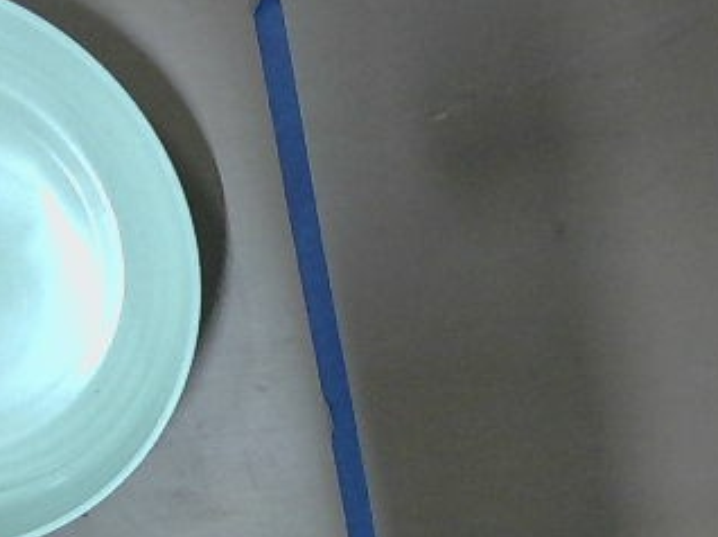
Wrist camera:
the spot at (x=405, y=371) distance from viewpoint ... 37.3 centimeters.
the spot at (x=147, y=64) distance from viewpoint ... 35.0 centimeters.
the spot at (x=671, y=181) distance from viewpoint ... 35.8 centimeters.
the spot at (x=637, y=127) distance from viewpoint ... 35.5 centimeters.
the spot at (x=188, y=136) distance from viewpoint ... 35.5 centimeters.
the spot at (x=651, y=395) distance from viewpoint ... 37.4 centimeters.
the spot at (x=143, y=80) distance from viewpoint ... 35.1 centimeters.
line length the spot at (x=671, y=181) to the spot at (x=651, y=395) ... 7.7 centimeters.
